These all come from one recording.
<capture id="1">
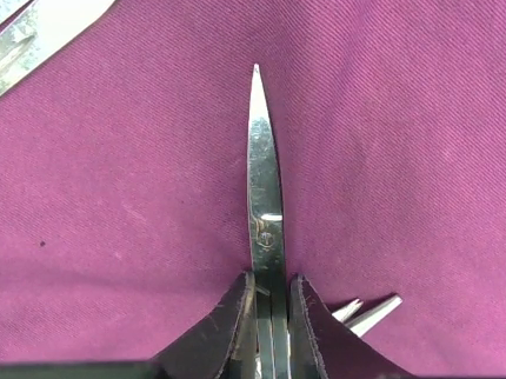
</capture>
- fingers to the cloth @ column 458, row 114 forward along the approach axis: 2 cm
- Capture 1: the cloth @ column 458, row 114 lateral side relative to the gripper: right
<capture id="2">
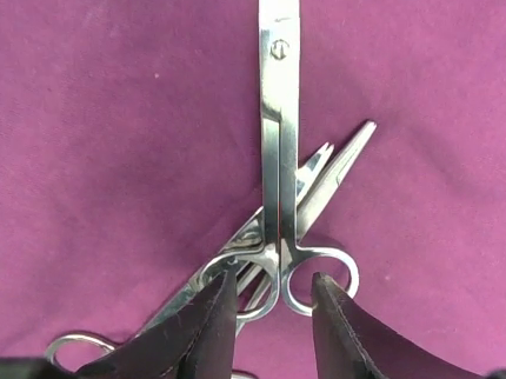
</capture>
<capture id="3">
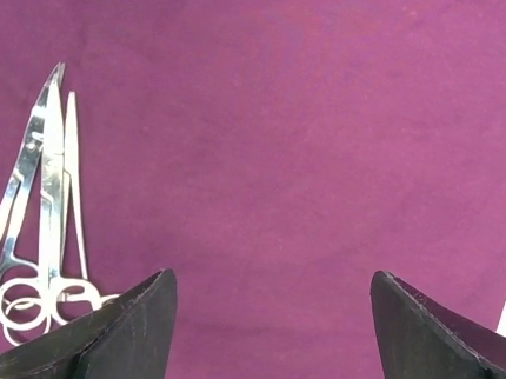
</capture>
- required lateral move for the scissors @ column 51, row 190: left
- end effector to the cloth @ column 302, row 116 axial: 14 cm
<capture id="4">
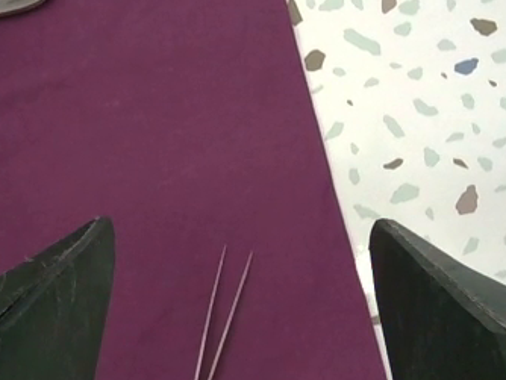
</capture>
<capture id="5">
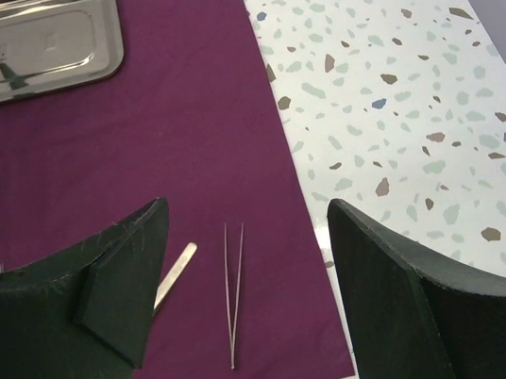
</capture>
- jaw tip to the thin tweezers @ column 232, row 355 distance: 23 cm
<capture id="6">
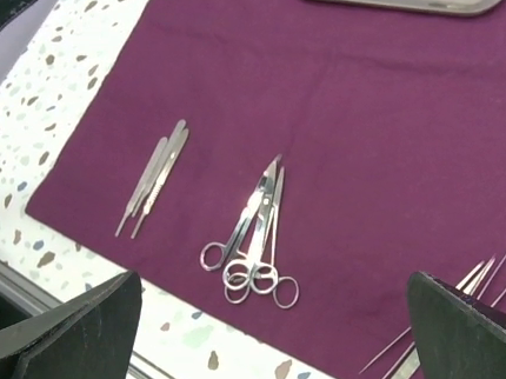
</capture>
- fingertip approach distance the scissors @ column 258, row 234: 19 cm
